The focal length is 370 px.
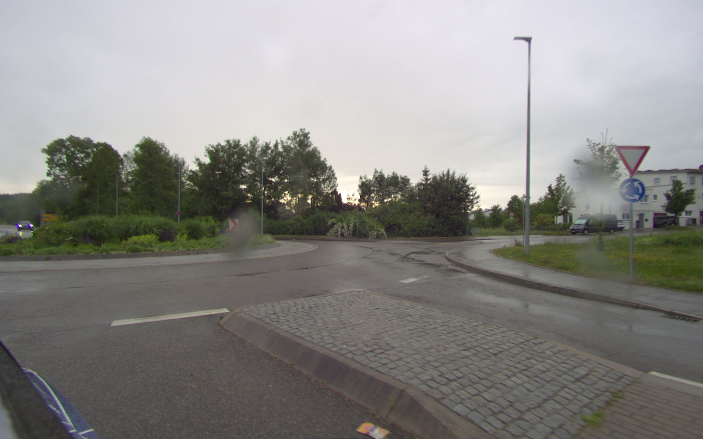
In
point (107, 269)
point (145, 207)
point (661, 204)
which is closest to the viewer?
point (107, 269)

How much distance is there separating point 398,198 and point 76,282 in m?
45.0

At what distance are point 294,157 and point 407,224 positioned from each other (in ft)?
48.4

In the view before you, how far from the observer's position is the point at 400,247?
79.0 feet

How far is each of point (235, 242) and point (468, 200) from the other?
32042 millimetres

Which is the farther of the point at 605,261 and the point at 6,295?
the point at 605,261

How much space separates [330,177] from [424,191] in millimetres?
15353

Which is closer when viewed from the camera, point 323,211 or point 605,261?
point 605,261

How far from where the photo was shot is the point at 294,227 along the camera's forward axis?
36.4 meters

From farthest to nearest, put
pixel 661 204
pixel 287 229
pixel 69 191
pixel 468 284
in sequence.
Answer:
pixel 69 191 → pixel 661 204 → pixel 287 229 → pixel 468 284

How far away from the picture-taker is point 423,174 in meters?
45.1

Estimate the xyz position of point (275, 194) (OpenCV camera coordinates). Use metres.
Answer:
(-7.78, -2.55, 40.62)

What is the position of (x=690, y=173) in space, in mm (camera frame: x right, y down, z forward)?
(53841, -6765, 57105)

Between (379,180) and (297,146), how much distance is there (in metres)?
15.0

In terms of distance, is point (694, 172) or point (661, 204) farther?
point (661, 204)

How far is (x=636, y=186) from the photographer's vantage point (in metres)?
8.74

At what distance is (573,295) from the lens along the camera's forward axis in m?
8.04

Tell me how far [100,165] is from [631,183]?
90691 mm

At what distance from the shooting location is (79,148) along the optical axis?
76133 millimetres

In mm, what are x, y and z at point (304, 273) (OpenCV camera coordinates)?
(-1159, 1489, 10109)

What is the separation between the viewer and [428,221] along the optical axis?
133ft

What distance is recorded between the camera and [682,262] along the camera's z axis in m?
11.4

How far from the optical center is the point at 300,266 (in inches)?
467
